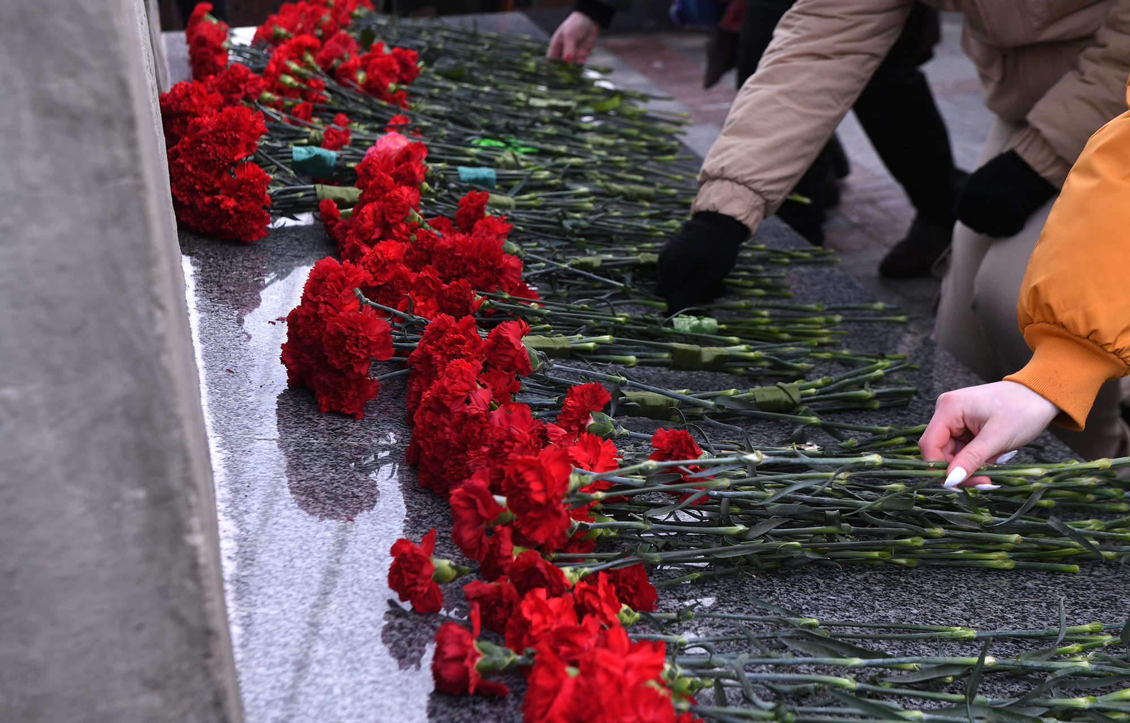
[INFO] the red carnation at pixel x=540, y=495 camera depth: 3 ft
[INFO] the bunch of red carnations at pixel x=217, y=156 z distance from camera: 4 ft
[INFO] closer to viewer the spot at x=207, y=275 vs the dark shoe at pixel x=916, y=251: the spot at x=207, y=275
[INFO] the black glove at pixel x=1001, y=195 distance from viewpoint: 5 ft
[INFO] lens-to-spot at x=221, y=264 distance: 4 ft
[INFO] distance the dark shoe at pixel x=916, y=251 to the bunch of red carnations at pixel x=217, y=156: 4 ft
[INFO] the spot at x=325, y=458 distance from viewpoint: 4 ft
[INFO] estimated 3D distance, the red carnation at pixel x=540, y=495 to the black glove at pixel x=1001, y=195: 3 ft
